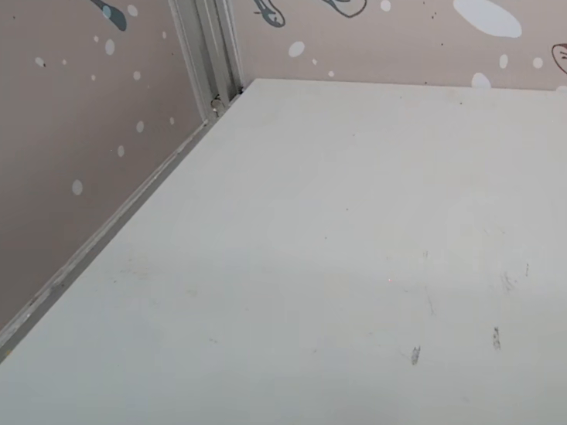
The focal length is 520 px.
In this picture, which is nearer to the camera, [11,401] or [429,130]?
[11,401]

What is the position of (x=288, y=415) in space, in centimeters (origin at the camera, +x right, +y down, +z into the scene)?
(0.5, 8.2, 24.3)

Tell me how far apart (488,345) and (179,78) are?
0.39 meters

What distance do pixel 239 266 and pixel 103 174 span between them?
0.19 meters

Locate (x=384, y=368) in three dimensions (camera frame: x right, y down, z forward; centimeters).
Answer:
(4.9, 6.8, 24.7)

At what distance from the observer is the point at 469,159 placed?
0.35 m

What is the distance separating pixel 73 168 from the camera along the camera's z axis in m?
0.43

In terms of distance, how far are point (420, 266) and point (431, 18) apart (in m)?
0.26

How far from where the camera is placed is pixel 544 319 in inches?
9.62

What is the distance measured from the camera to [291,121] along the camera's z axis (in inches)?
17.26

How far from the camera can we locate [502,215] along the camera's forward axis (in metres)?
0.30

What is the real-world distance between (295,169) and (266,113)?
88 mm

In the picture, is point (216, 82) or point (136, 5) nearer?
point (136, 5)

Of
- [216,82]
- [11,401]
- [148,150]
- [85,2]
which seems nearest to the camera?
[11,401]

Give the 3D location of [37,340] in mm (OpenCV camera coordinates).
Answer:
(-121, 60, 311)

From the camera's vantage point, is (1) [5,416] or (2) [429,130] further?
(2) [429,130]

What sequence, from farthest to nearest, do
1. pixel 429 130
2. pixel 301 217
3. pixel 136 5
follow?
pixel 136 5, pixel 429 130, pixel 301 217

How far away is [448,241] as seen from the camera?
29.9cm

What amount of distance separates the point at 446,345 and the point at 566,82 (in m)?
0.31

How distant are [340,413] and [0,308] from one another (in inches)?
10.14

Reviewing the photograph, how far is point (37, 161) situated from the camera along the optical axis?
0.40m

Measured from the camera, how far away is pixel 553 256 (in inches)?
10.73

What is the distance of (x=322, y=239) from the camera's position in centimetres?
32.3
